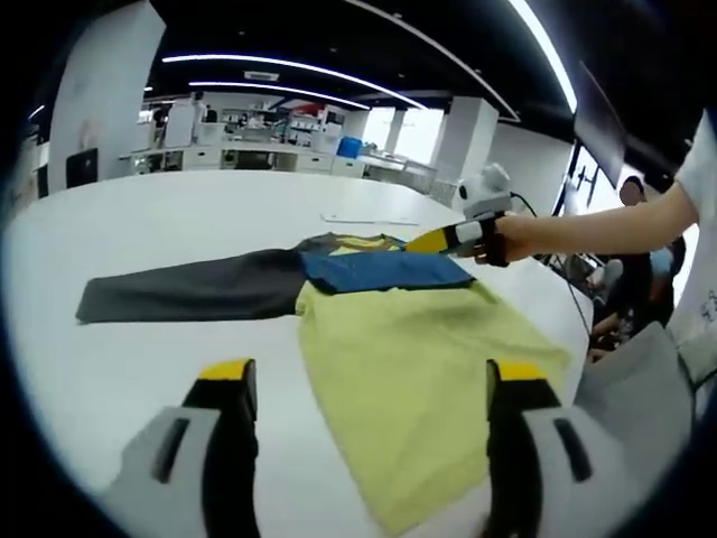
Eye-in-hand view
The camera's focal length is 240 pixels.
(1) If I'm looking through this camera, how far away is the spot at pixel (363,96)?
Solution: It's 596.6 cm away.
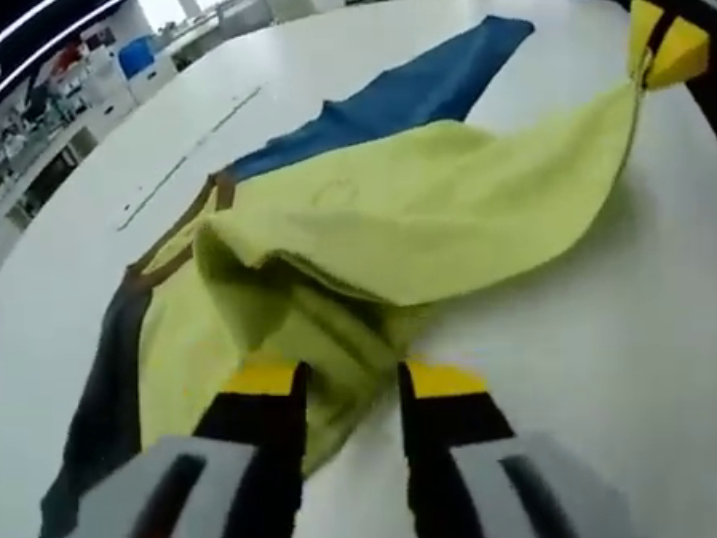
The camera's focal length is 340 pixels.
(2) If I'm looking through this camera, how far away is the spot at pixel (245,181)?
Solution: It's 27.7 cm away.
